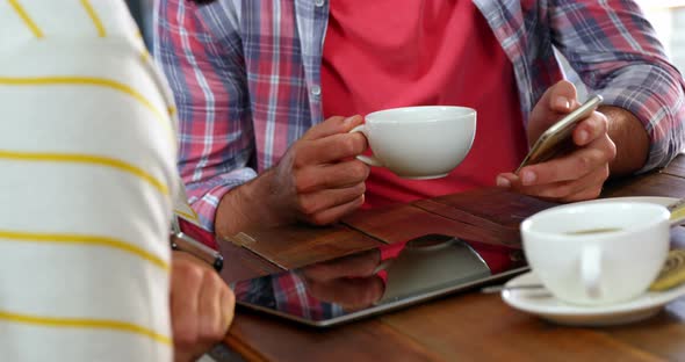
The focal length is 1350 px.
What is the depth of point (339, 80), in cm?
165.9
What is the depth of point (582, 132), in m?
1.286
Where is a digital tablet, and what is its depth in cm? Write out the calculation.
Pixel: (370, 281)
Edges: (236, 302), (521, 260)
Size in the image = √((521 - 236)² + (302 - 260)²) = 288 px
Physical size ≈ 22.7 cm
Depth = focal length × physical size / size in the image = 1350 × 22.7 / 288 = 106.4 cm
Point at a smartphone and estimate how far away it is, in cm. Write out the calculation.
Pixel: (560, 134)
Edges: (517, 172), (600, 95)
Size in the image = √((600 - 517)² + (172 - 95)²) = 113 px
Physical size ≈ 10.5 cm
Depth = focal length × physical size / size in the image = 1350 × 10.5 / 113 = 125.4 cm
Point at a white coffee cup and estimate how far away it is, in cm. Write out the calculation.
Pixel: (597, 250)
Edges: (526, 255), (668, 244)
Size in the image = √((668 - 526)² + (255 - 244)²) = 142 px
Physical size ≈ 9.8 cm
Depth = focal length × physical size / size in the image = 1350 × 9.8 / 142 = 93.2 cm
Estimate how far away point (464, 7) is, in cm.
162.1
